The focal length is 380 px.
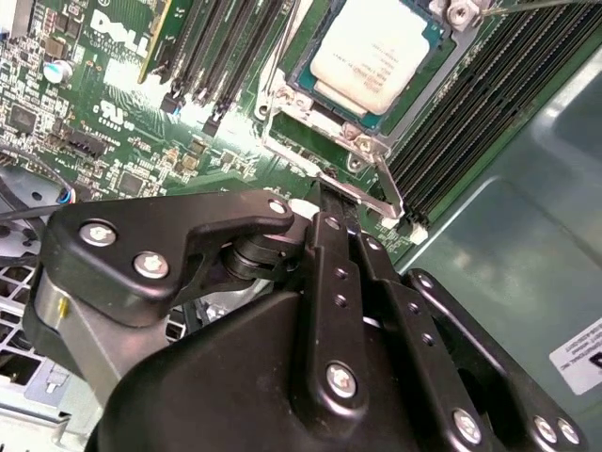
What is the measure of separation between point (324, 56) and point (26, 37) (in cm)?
13.4

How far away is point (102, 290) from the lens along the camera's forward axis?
0.07 meters

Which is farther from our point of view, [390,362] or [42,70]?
[42,70]

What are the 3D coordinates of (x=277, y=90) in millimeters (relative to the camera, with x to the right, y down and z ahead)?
(-11, -63, 176)

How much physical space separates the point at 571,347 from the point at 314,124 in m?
0.14

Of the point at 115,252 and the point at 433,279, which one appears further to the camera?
the point at 433,279

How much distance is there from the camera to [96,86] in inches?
7.00

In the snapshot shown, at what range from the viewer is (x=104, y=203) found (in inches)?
3.10

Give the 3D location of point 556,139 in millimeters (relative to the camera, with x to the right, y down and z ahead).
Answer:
(122, -40, 175)

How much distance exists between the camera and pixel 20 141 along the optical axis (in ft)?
0.63

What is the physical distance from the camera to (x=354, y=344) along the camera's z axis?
2.84 inches

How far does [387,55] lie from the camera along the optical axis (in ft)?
0.54

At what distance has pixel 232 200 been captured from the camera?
10.6cm

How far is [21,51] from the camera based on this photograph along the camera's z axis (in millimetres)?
169

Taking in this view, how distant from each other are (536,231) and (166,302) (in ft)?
0.52

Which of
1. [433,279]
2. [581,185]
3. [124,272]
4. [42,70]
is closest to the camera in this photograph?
[124,272]

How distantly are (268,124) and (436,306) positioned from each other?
0.395ft
